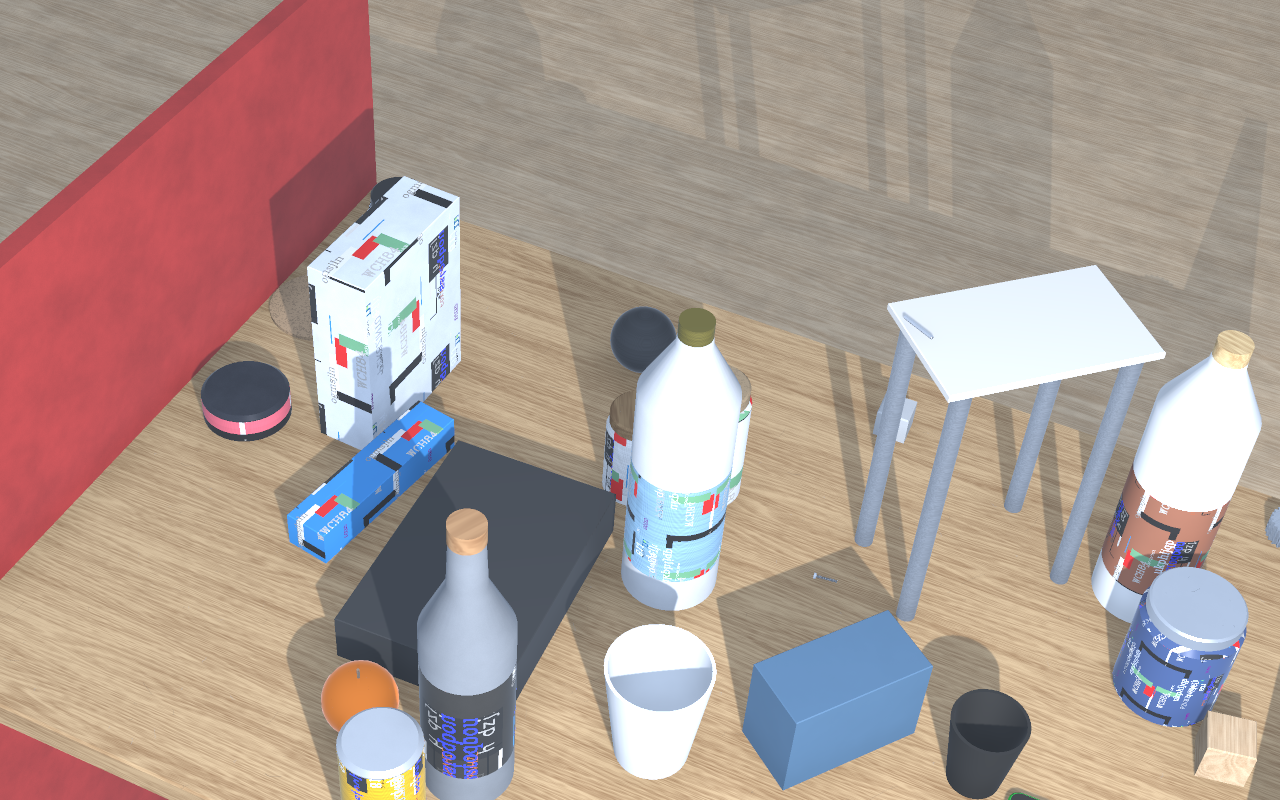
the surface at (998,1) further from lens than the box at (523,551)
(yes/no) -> yes
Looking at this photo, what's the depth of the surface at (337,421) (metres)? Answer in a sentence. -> Looking through the camera, the surface at (337,421) is about 1.74 metres away.
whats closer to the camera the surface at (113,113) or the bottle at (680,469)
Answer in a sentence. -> Of the two, the surface at (113,113) and the bottle at (680,469), the one nearest the camera is the bottle at (680,469).
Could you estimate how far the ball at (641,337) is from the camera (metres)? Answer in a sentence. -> The ball at (641,337) sits 1.80 metres from the camera.
